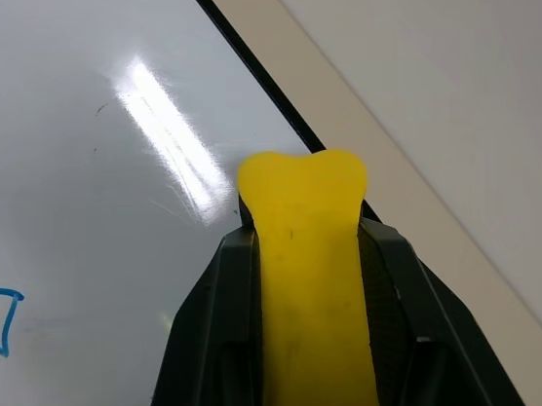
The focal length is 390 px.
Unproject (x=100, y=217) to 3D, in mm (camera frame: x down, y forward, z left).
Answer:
(4, 106, 47)

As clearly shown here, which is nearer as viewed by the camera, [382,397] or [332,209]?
[382,397]

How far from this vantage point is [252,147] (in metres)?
0.115

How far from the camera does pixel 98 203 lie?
0.350ft

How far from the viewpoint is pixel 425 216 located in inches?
4.37

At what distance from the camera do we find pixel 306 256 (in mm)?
88

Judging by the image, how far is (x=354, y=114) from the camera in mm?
119

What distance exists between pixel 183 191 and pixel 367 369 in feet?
0.217

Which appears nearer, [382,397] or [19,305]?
[382,397]

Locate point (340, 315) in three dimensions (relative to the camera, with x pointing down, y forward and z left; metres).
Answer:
(0.024, 0.082, -0.015)

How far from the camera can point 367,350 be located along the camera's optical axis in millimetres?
79

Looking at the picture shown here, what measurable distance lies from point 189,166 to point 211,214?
1.6cm

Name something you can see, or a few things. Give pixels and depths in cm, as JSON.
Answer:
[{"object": "yellow eraser", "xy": [306, 288], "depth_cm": 8.4}]

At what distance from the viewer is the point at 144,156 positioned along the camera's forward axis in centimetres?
11.1

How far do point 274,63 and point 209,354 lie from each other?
0.094 metres

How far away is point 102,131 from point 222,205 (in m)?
0.042

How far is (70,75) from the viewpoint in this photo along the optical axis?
0.115 metres

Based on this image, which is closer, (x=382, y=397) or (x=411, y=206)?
(x=382, y=397)
